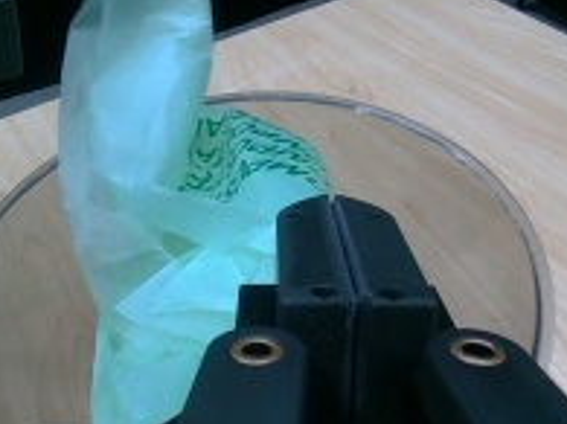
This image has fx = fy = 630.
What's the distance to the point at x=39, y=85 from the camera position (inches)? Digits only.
50.0

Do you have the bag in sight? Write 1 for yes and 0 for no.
1

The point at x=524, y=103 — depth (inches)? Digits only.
19.3

